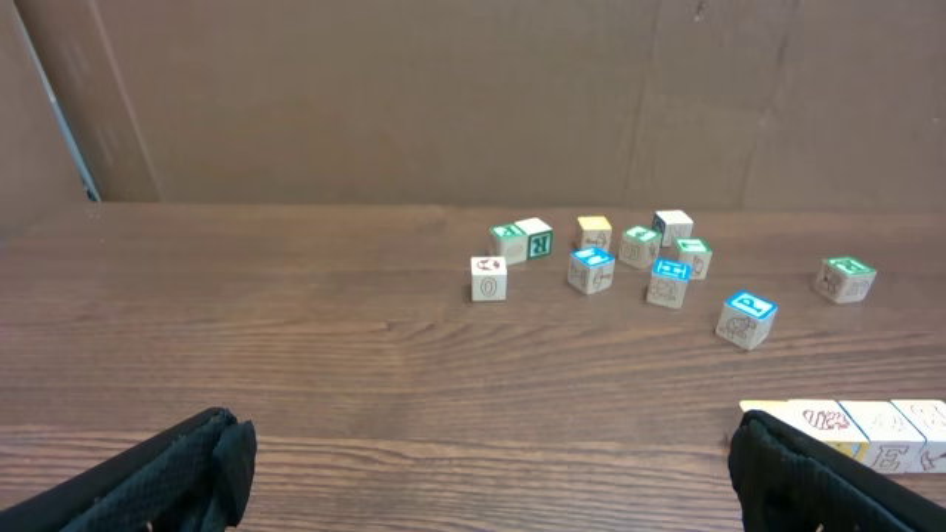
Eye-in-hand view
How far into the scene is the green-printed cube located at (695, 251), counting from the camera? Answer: 448 millimeters
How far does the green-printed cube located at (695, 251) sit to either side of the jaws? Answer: Right by 207 millimeters
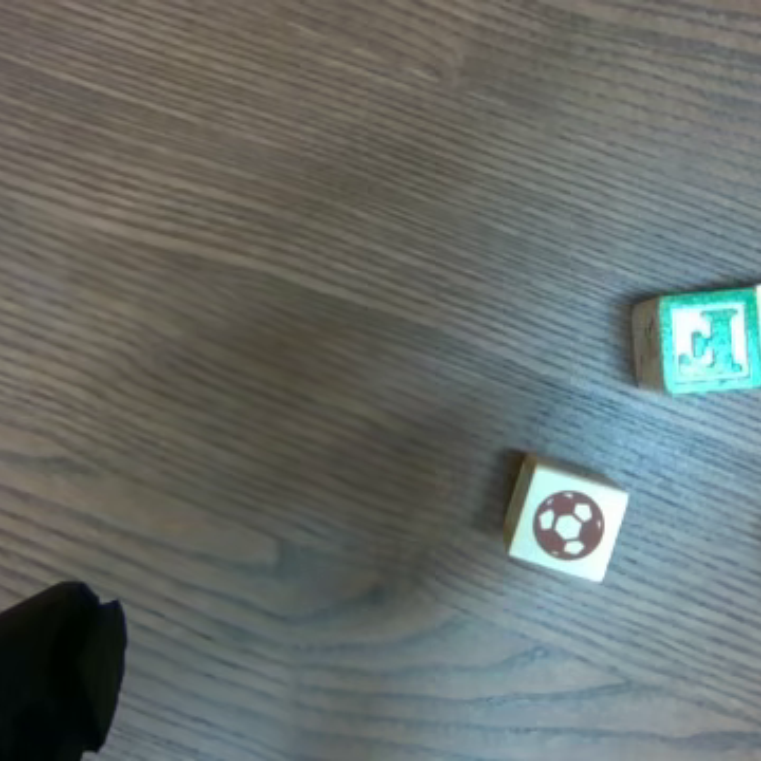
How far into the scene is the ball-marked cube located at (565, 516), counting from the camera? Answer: 210 millimeters
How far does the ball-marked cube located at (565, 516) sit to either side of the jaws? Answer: Right by 40 millimeters
